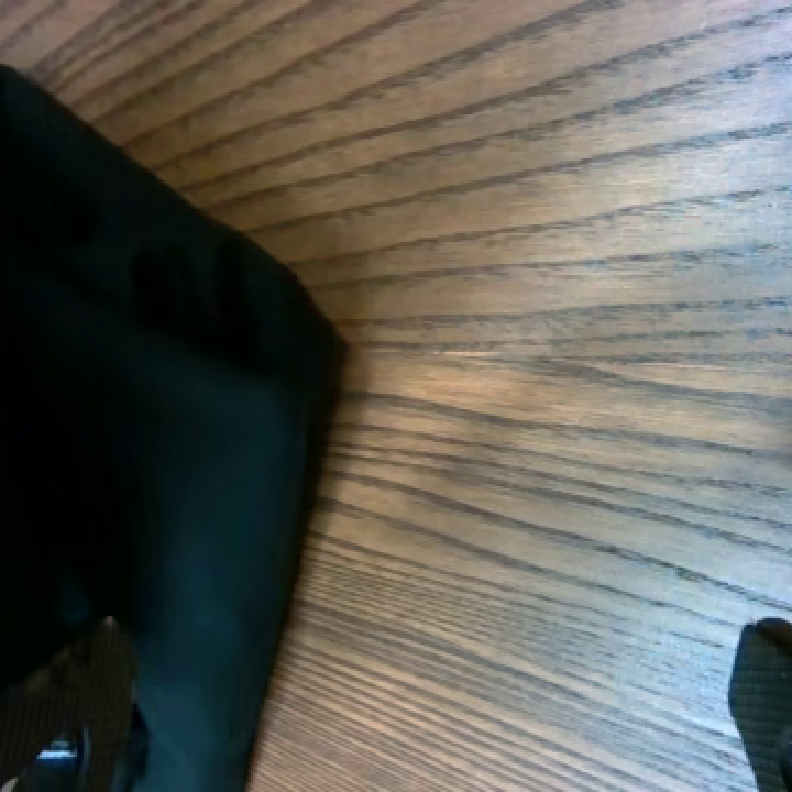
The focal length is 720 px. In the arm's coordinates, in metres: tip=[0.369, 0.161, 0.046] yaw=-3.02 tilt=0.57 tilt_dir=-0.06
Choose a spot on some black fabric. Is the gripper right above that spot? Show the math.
Black fabric: at (34, 359)
Going straight down, the gripper lands at: (586, 493)
Offset right in the image ≈ -0.108 m
Offset up in the image ≈ 0.020 m
Image right, in the arm's axes = (cos(yaw), sin(yaw)) = (cos(-3.02), sin(-3.02)) = (-0.993, -0.121)
Image up, in the arm's axes = (-sin(yaw), cos(yaw)) = (0.121, -0.993)
Move = offset right * image right + offset up * image up = -0.108 * (-0.993, -0.121) + 0.020 * (0.121, -0.993) = (0.110, -0.007) m
New position = tip + move = (0.369, 0.161) + (0.110, -0.007) = (0.479, 0.154) m
Length of the move = sqrt(0.110^2 + (-0.007)^2) = 0.110 m
Lined up (within 0.02 m)? 0.110 >= 0.02, so no
